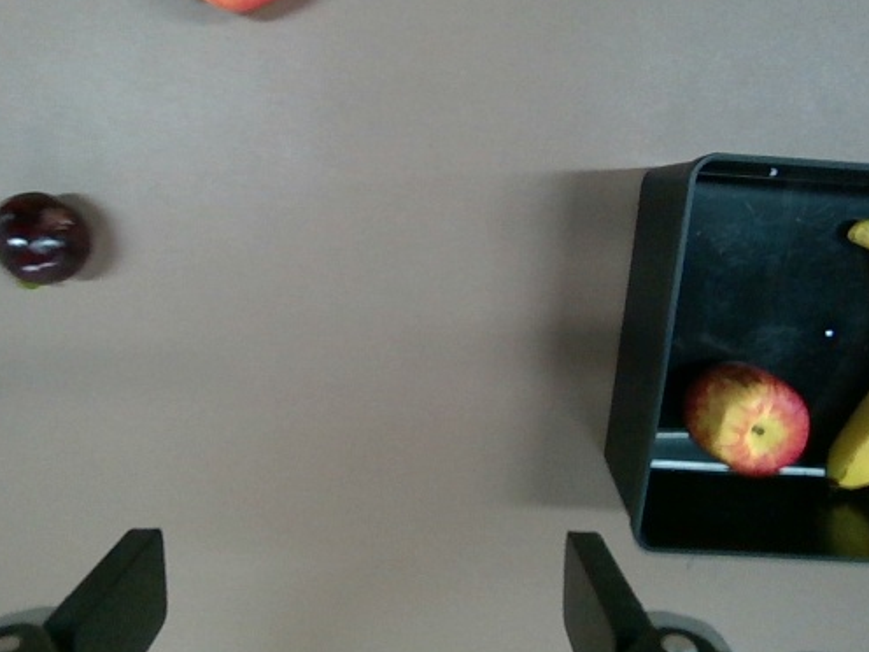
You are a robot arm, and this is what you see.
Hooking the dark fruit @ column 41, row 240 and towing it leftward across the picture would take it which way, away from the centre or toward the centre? away from the centre
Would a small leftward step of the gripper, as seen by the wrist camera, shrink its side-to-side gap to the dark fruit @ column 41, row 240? yes
